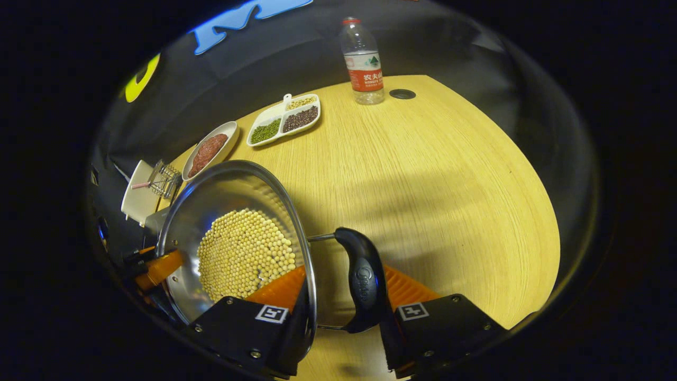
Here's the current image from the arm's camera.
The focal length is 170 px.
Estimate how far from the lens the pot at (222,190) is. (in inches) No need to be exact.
~8 inches

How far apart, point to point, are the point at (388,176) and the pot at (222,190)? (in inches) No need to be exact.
~9 inches

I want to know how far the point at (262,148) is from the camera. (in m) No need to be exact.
~0.28 meters

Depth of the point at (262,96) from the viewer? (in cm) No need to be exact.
~37 centimeters

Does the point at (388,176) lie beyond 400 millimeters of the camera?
nope

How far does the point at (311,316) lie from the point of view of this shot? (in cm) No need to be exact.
~8 centimeters

